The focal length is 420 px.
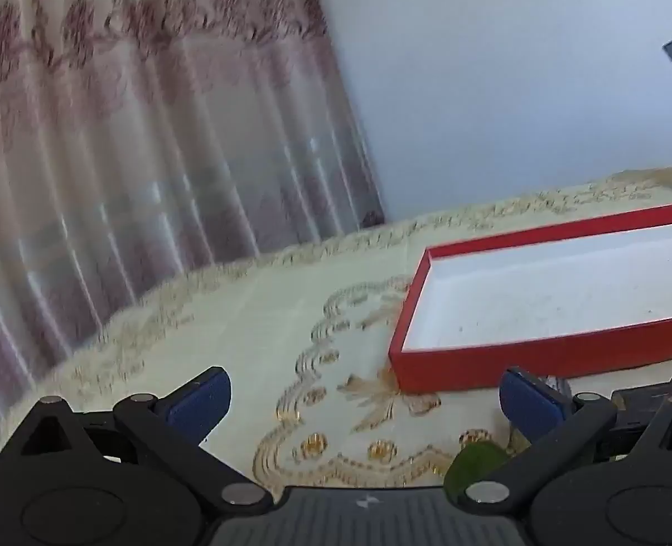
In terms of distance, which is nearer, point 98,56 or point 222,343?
point 222,343

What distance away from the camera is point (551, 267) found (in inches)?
13.77

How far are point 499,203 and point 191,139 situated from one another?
0.73 meters

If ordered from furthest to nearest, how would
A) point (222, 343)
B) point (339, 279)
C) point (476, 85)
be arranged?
point (476, 85) > point (339, 279) > point (222, 343)

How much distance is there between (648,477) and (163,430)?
0.10 meters

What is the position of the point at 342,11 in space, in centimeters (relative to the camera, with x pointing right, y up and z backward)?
(0.6, 85.8, -117.9)

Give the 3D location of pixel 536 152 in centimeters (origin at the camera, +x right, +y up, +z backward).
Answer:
(56.8, 34.7, -106.2)

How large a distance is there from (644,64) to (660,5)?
0.18 m

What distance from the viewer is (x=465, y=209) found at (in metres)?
0.61

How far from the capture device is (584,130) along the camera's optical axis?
950mm

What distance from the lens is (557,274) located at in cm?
33.6

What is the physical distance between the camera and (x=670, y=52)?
0.37 m

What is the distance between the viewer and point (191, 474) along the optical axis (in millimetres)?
66

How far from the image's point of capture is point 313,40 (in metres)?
1.24

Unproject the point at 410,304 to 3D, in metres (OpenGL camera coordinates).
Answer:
(0.057, -0.024, -0.318)

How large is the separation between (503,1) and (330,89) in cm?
63.0

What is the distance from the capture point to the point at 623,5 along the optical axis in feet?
2.31

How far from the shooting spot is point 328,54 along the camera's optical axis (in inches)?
49.44

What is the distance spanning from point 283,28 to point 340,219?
2.114ft

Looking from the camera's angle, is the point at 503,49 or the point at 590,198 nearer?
the point at 590,198

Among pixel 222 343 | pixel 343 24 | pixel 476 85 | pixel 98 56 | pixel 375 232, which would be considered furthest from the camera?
pixel 343 24

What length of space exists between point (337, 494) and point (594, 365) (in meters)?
0.21

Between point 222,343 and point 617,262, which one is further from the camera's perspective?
point 222,343
